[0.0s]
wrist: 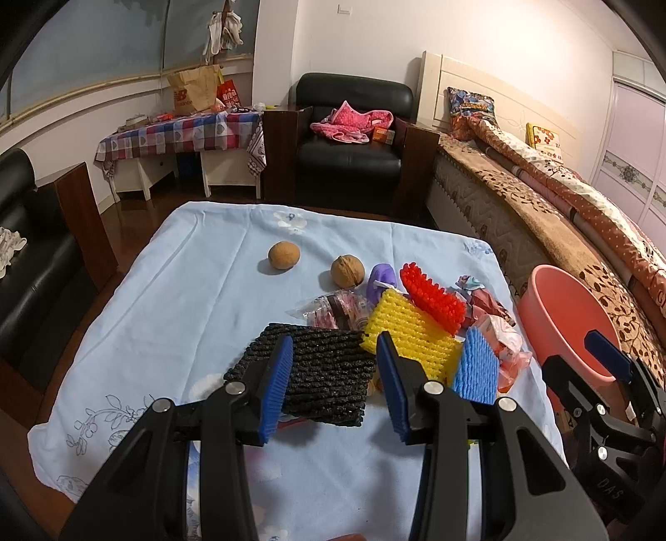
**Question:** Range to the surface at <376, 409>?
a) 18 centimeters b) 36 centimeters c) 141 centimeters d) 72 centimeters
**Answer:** a) 18 centimeters

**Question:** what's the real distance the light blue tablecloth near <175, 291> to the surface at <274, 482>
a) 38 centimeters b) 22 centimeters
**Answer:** b) 22 centimeters

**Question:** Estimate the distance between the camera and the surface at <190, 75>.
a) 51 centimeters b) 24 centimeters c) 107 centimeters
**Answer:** c) 107 centimeters

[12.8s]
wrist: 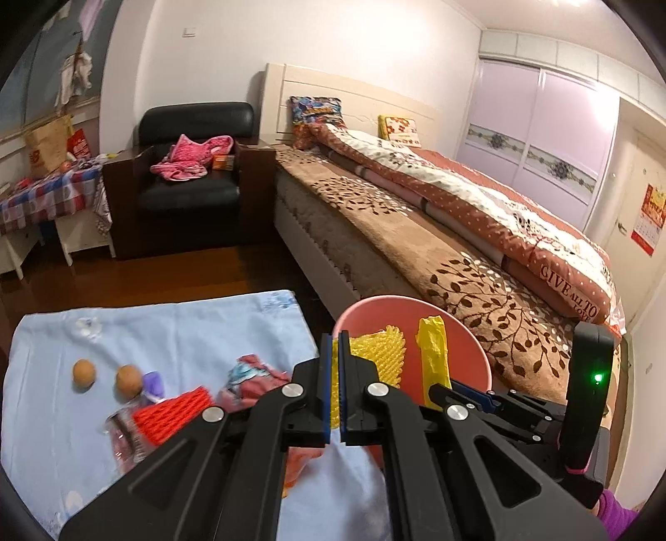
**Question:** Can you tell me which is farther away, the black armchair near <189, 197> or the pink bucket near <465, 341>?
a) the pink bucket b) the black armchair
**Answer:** b) the black armchair

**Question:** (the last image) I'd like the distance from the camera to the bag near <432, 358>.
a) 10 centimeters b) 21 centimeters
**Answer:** b) 21 centimeters

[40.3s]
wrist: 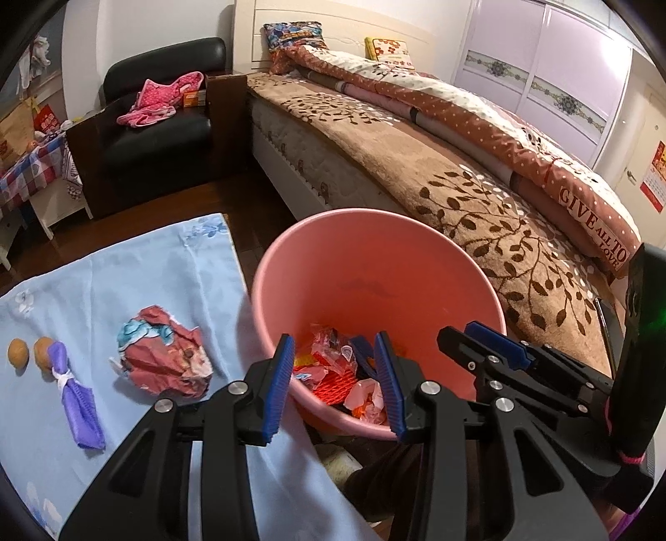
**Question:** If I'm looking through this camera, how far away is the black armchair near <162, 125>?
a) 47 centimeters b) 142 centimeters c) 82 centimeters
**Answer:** c) 82 centimeters

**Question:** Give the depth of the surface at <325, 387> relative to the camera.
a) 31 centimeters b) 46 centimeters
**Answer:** a) 31 centimeters

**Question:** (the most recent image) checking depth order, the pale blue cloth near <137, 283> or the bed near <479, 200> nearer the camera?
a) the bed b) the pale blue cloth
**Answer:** b) the pale blue cloth

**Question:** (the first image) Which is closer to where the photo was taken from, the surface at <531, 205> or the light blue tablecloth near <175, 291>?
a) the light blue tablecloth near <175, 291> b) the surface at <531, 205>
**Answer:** a) the light blue tablecloth near <175, 291>

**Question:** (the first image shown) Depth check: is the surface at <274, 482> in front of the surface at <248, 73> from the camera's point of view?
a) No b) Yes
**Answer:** b) Yes

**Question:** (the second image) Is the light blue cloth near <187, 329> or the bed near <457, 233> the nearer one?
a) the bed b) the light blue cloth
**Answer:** b) the light blue cloth

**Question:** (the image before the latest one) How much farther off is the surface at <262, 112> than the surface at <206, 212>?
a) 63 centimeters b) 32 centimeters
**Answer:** b) 32 centimeters

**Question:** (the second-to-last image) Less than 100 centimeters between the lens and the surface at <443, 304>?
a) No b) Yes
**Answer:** b) Yes

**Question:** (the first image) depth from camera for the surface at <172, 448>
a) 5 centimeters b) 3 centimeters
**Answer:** a) 5 centimeters

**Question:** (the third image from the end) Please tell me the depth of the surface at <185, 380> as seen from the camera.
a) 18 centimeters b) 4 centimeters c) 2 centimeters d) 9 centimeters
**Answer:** a) 18 centimeters

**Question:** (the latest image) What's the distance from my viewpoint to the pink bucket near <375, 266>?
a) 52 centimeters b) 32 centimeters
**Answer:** b) 32 centimeters

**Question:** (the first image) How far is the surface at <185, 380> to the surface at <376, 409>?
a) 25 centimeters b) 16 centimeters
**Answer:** b) 16 centimeters

